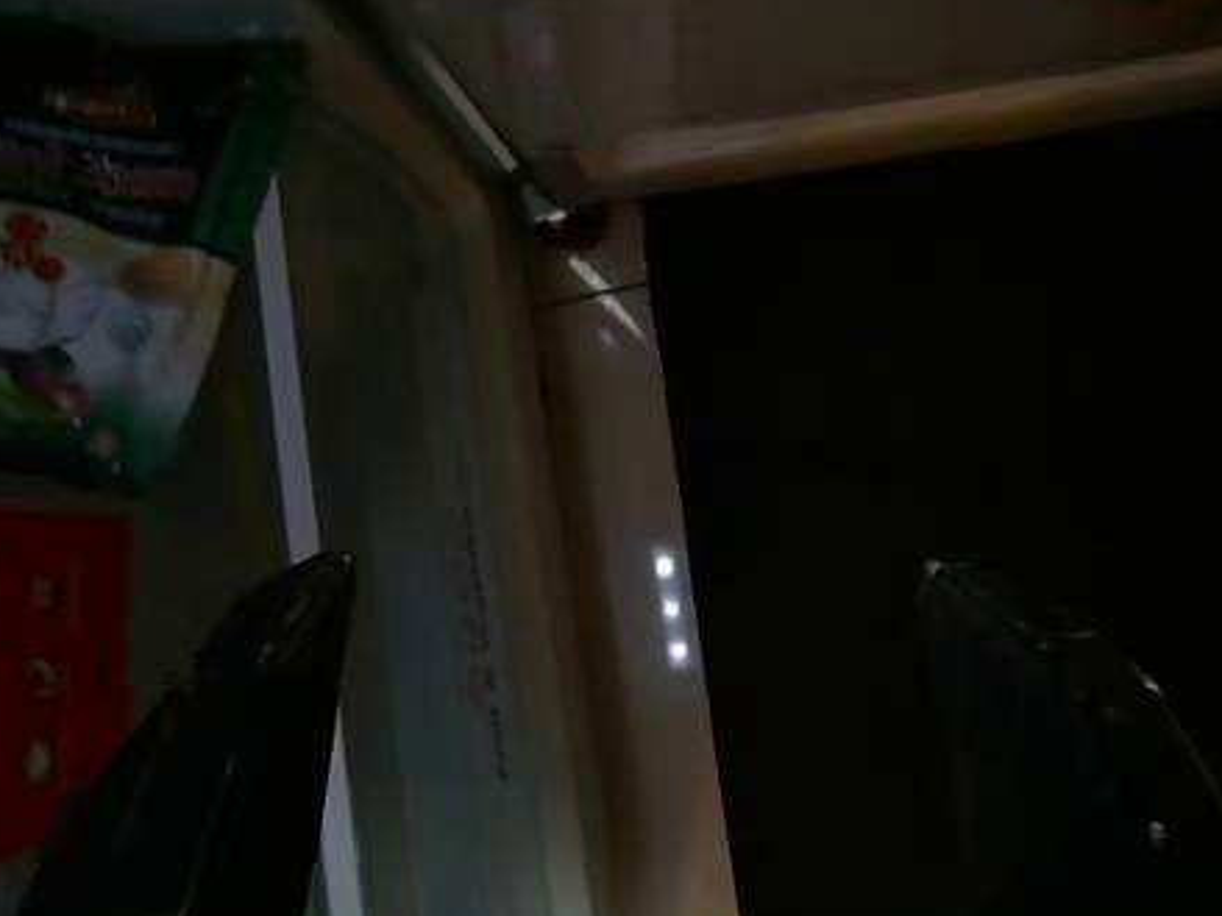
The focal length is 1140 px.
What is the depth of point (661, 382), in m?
0.661
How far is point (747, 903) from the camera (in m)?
0.616
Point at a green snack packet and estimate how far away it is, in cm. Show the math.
Pixel: (79, 182)
Edge pixels: (40, 472), (80, 28)
Apparent size = sqrt((80 - 40)^2 + (472 - 28)^2) = 446 px
Physical size: about 15.9 cm
Distance from the camera = focal length * physical size / apparent size = 1140 * 15.9 / 446 = 40.6 cm
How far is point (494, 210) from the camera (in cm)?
63.4
